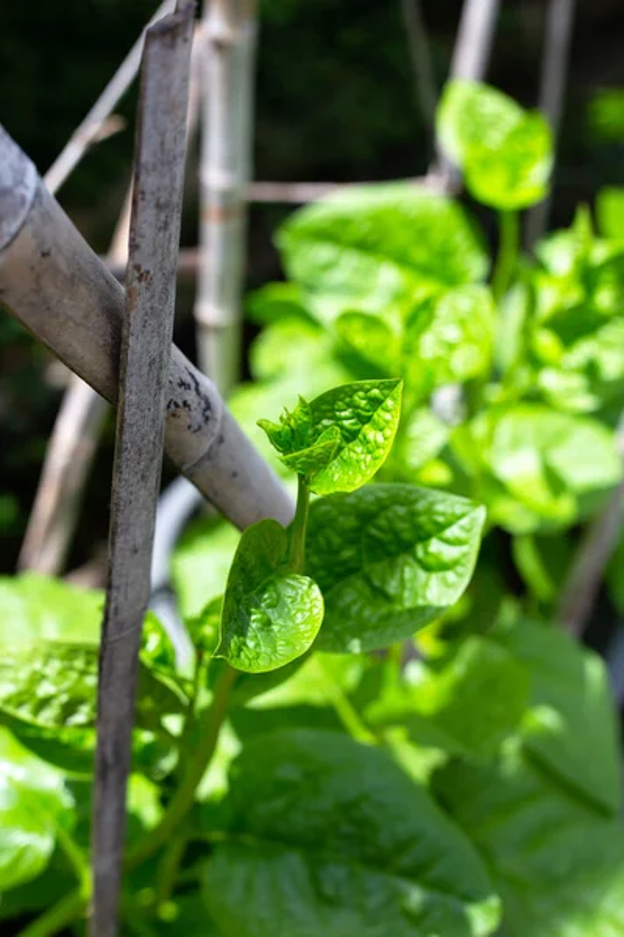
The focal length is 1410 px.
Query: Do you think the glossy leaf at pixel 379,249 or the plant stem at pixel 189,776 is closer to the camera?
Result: The plant stem is closer.
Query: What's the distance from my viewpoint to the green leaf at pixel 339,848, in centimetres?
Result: It's about 68.7 centimeters away.
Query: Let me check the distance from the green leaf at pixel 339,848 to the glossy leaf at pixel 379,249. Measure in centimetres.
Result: Around 42.0 centimeters.
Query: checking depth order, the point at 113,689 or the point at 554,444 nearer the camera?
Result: The point at 113,689, I think.
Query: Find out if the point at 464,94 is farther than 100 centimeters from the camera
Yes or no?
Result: no
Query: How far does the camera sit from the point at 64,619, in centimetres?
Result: It's about 82.7 centimeters away.
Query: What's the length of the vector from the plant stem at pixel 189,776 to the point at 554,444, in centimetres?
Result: Best guess: 42.2 centimeters.
